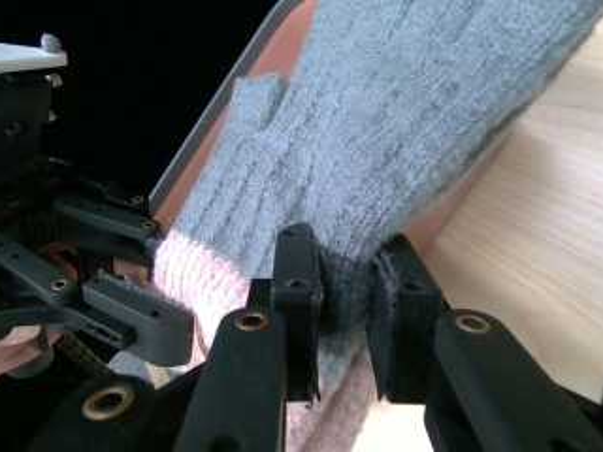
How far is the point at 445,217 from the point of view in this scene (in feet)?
0.85

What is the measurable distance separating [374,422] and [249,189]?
0.18 metres

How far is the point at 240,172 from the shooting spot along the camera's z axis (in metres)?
0.14

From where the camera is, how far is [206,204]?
0.14 metres

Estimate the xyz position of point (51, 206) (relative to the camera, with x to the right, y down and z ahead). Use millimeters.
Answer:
(-116, -9, 188)

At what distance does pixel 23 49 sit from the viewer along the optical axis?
169 millimetres

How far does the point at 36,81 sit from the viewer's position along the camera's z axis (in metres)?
0.17

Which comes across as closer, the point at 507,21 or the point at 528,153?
the point at 507,21

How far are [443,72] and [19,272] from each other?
151 mm

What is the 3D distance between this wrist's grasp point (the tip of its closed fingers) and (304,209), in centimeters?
1.3

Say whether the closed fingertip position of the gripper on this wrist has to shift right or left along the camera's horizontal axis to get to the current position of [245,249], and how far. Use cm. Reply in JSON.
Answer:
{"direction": "left", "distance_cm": 2.4}

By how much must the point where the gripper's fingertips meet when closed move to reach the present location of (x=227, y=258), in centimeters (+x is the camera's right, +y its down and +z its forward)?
(-3.1, 0.4, 1.8)

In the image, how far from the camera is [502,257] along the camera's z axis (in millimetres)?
235

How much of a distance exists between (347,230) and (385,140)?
2.4 cm

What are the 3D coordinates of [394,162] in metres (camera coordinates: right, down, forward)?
(0.022, -0.015, 0.095)

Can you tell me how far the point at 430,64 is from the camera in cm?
9.7

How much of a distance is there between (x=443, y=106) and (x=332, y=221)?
0.04 meters

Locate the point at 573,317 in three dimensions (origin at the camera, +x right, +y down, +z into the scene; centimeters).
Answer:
(13.5, 4.5, 20.4)

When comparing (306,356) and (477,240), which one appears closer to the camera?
(306,356)

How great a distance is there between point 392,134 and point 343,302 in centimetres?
4.1

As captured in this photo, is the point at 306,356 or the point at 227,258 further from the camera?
the point at 227,258

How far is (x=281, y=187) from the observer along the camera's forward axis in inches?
4.92

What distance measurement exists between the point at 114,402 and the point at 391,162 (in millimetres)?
73

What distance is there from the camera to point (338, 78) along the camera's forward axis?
0.13m

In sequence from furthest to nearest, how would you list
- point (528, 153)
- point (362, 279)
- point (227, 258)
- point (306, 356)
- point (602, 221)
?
point (528, 153) > point (602, 221) > point (227, 258) > point (362, 279) > point (306, 356)

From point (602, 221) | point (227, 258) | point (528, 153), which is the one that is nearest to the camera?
point (227, 258)

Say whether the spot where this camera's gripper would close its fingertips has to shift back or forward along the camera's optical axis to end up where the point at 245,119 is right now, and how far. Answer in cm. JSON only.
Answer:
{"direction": "forward", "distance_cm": 3.9}
